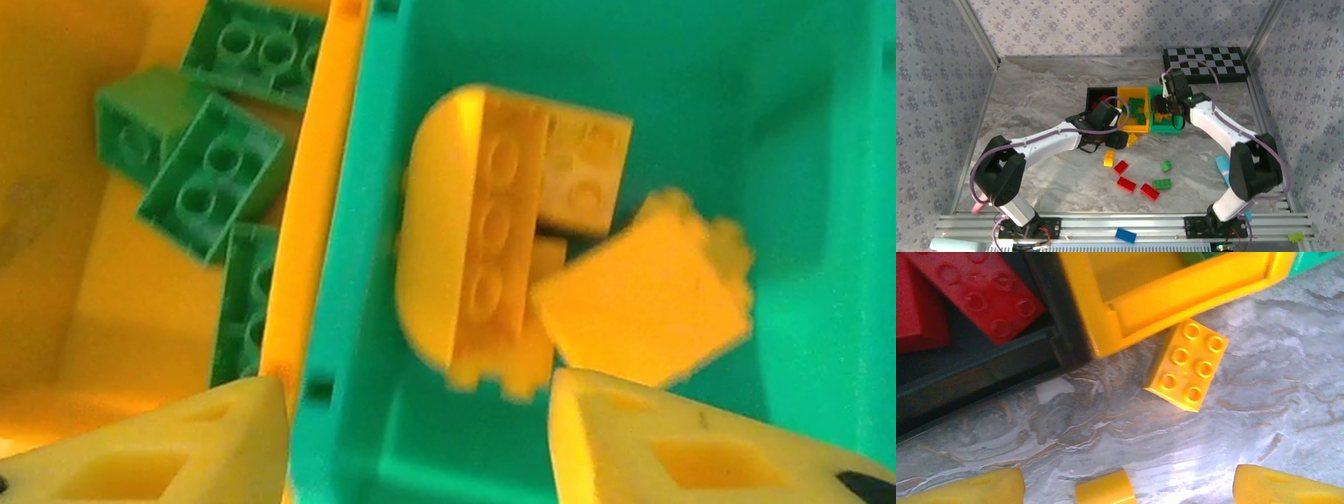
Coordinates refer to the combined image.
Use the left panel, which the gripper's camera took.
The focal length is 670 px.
In the wrist camera view, aligning the jaws with the green bin at (819, 85) takes a move of 4 inches to the right and 1 inch up.
The side offset from the fingertips to the yellow bin at (20, 85) works out to 5 inches to the left.
Measured along the approach axis, the fingertips are short of the green bin at (819, 85) by 3 inches.
